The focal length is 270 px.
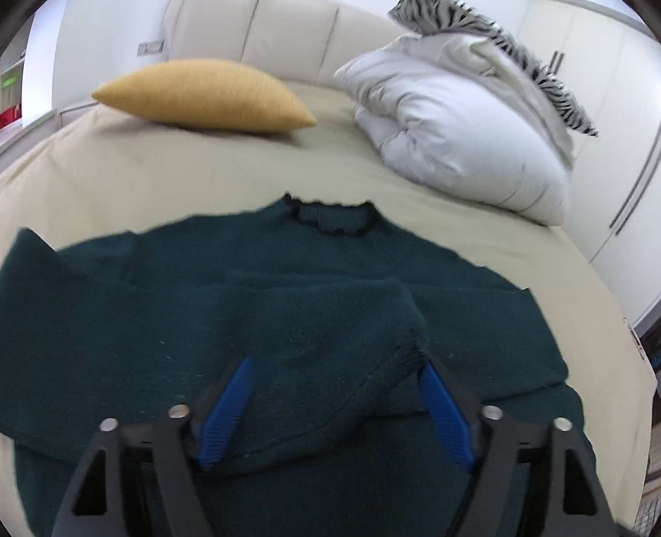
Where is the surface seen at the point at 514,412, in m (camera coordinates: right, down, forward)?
(0.153, 0.118, 0.162)

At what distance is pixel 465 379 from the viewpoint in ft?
0.576

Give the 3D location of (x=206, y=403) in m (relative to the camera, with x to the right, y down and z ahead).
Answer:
(-0.041, 0.044, 0.074)

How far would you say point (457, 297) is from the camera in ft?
0.789

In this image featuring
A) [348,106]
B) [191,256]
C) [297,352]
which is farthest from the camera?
[348,106]

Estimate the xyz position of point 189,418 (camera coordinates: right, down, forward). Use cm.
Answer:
(-4.4, 4.5, 6.5)

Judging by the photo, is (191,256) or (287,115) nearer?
(191,256)

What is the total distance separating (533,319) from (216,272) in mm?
341

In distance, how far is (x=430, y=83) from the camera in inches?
14.80

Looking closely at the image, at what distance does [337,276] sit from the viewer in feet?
0.702

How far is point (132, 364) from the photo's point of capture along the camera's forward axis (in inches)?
4.58

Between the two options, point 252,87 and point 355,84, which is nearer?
point 252,87

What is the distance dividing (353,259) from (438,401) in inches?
6.51

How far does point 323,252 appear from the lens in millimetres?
233

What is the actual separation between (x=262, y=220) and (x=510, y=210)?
57.3cm

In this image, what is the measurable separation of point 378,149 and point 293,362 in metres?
0.516

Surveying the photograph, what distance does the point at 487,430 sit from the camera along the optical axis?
0.195 ft

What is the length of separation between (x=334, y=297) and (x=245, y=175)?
207mm

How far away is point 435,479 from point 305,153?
1.430 feet

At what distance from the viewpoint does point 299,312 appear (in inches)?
6.84

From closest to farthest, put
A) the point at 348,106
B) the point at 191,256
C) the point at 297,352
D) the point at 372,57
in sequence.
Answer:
the point at 297,352 → the point at 191,256 → the point at 372,57 → the point at 348,106

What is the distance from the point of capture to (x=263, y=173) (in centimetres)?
31.6

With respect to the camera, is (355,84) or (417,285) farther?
(355,84)
